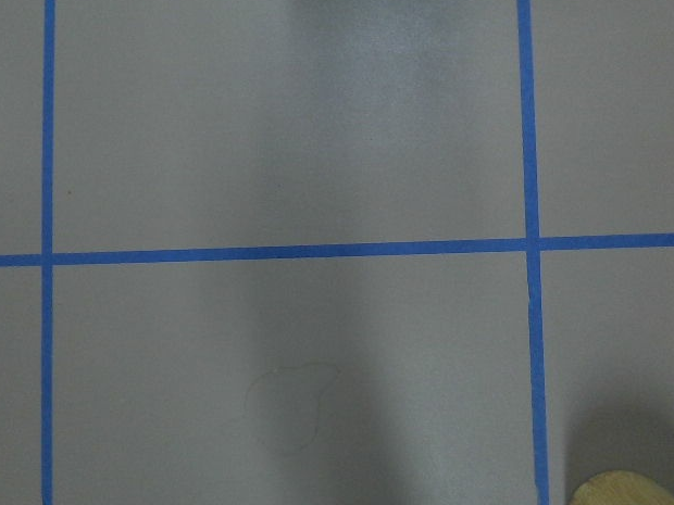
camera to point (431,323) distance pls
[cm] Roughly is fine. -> Approximately 39 cm.
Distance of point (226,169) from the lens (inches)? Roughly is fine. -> Estimated at 16 in.
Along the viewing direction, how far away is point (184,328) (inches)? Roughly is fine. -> I'd say 16 in.
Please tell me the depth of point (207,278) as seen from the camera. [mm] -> Roughly 413 mm.
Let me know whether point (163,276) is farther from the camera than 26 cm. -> yep
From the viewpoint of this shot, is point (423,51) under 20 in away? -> yep
